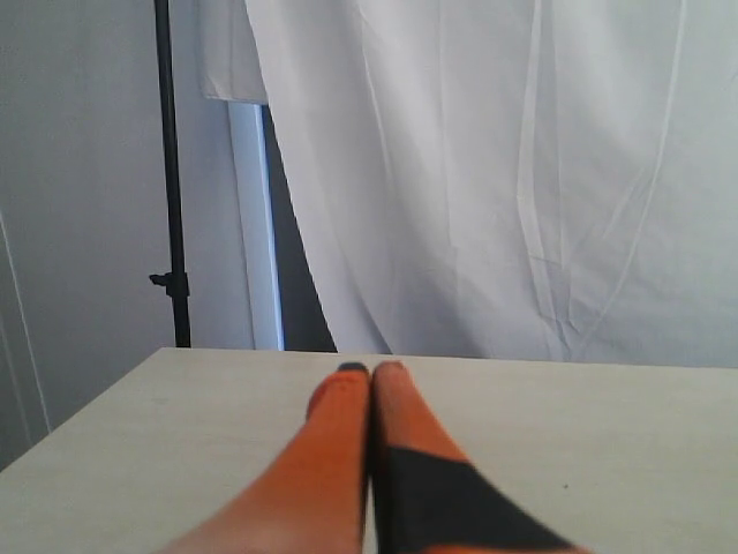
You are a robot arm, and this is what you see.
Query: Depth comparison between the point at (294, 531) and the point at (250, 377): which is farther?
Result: the point at (250, 377)
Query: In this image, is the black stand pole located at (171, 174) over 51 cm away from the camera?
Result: yes
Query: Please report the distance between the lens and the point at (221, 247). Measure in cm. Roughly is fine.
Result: 109 cm
